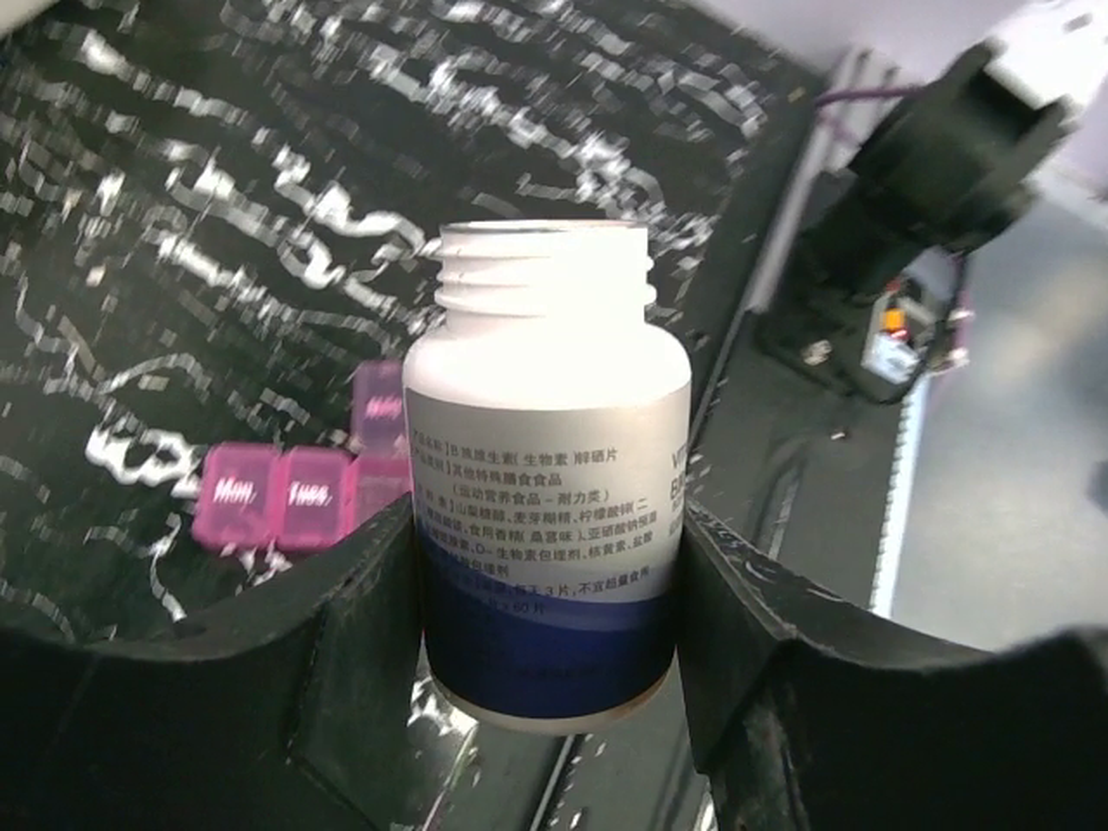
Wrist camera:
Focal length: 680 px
1. Whats the length of the bottle at pixel [547, 397]
Reply in plain English.
8cm end to end.
2. Looking at the picture, what's the actual width of the bottle at pixel [547, 397]? Reply in plain English.
Around 5cm, I'd say.
